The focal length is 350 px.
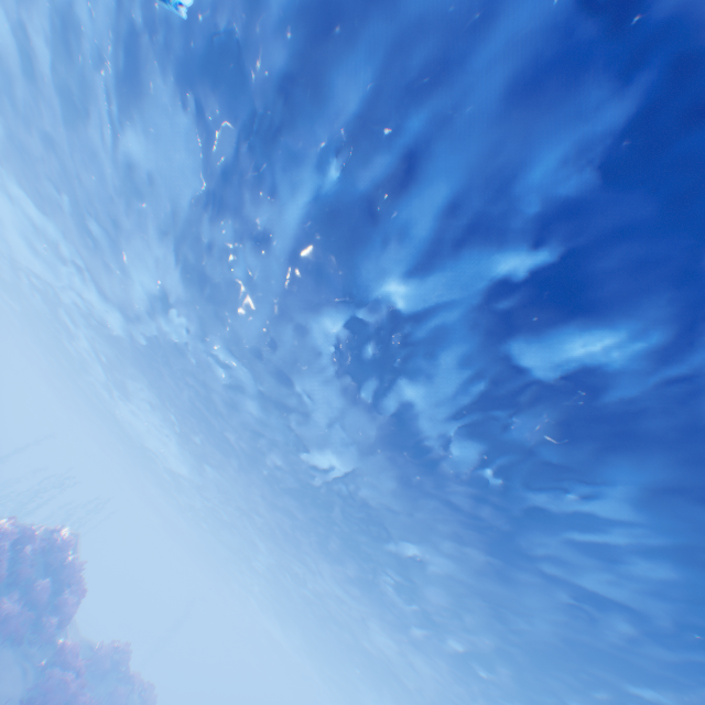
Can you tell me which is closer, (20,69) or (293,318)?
(293,318)

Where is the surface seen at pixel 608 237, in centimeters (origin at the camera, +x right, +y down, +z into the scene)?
(455, -204, 626)

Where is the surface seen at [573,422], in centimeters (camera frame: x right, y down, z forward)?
(524, 166, 836)

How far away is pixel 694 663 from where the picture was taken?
9.84 metres

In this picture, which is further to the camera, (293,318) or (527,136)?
(293,318)

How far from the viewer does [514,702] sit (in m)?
17.3

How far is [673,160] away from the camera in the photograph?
536 cm

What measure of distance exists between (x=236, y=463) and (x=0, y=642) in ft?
41.2

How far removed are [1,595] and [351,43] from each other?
63.9 feet

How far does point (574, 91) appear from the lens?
221 inches

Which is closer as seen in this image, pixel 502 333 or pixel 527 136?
pixel 527 136

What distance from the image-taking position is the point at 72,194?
17469 mm

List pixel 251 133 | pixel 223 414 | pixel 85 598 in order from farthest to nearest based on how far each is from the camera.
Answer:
pixel 85 598 > pixel 223 414 > pixel 251 133

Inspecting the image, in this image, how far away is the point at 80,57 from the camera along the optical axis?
12008mm

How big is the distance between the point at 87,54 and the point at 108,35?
1.68 meters

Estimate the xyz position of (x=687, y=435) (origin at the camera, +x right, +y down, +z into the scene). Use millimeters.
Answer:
(6761, 1676, 7105)

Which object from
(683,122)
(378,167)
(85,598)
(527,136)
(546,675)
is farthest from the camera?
(85,598)

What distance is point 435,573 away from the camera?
15.5 m

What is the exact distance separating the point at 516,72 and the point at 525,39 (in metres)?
0.41

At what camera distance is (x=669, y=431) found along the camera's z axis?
727cm

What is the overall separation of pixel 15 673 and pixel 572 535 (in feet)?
58.2

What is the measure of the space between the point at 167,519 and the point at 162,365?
136 feet

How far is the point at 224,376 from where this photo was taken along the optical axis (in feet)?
58.4
